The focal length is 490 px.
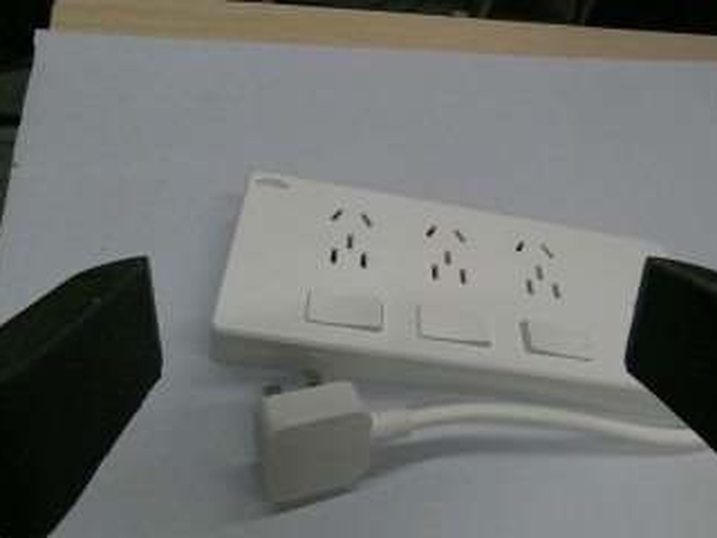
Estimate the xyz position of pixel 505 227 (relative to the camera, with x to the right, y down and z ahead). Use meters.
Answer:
(0.071, -0.020, 0.234)

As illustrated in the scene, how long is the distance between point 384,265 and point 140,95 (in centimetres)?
18.2

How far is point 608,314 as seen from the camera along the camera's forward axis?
0.697 feet

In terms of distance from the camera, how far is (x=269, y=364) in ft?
0.618

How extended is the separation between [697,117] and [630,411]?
12.13 inches

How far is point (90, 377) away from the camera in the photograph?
0.072 meters

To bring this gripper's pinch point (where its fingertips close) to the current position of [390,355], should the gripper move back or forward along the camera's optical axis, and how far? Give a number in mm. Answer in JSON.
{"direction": "forward", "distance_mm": 69}

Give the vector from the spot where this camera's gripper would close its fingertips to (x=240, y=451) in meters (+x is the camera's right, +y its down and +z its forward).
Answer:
(-0.052, 0.058, 0.060)

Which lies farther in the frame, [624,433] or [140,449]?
[624,433]

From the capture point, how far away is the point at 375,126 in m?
0.301

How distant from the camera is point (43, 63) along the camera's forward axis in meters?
0.278

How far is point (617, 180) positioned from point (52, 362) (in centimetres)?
33.6

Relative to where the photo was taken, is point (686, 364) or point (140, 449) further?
point (140, 449)

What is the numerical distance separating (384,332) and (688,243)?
0.222m

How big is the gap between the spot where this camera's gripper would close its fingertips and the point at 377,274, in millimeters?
90

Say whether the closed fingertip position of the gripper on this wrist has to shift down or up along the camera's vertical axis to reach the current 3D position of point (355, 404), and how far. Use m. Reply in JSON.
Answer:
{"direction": "down", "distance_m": 0.036}

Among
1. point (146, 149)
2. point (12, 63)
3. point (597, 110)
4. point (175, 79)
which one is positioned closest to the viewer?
point (146, 149)

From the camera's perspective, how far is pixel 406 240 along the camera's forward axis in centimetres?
21.7

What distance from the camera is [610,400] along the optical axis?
0.199 metres

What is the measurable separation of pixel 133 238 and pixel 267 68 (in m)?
0.158

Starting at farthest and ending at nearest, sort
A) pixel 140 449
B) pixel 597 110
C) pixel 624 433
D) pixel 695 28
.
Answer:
pixel 695 28 → pixel 597 110 → pixel 624 433 → pixel 140 449

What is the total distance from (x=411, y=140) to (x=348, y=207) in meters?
0.099

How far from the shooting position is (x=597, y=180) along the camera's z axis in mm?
312

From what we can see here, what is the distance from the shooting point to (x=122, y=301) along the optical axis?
8.0cm

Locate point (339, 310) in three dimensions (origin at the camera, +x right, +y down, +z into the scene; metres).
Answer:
(-0.007, 0.016, 0.188)

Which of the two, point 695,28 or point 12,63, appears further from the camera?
point 12,63

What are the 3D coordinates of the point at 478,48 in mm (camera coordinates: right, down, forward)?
(105, -193, 423)
